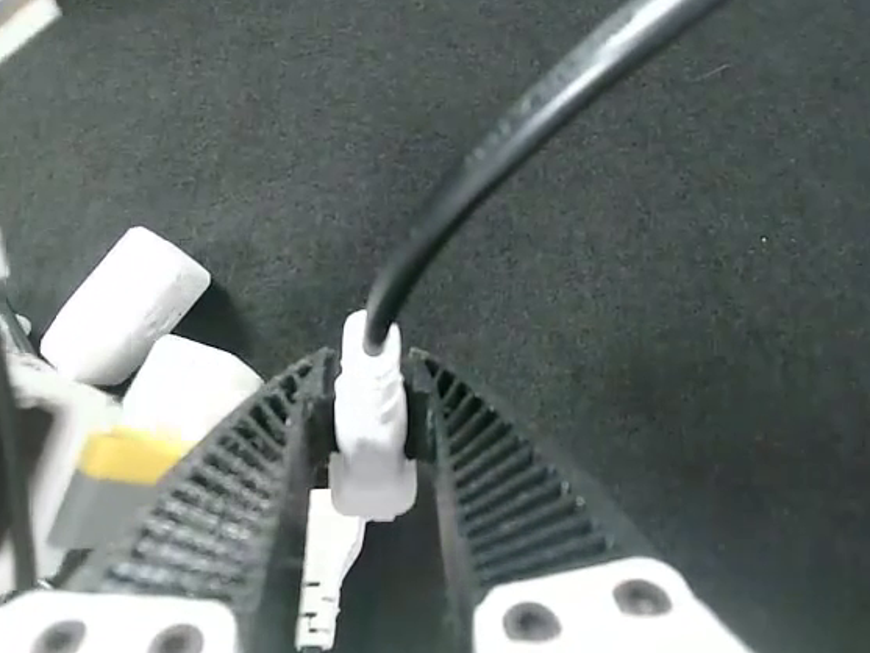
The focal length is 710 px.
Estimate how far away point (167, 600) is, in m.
0.07
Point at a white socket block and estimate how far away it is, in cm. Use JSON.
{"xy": [144, 286], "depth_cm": 21.4}
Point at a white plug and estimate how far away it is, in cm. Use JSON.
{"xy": [374, 478], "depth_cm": 12.5}
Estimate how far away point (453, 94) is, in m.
0.26
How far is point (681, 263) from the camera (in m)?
0.21
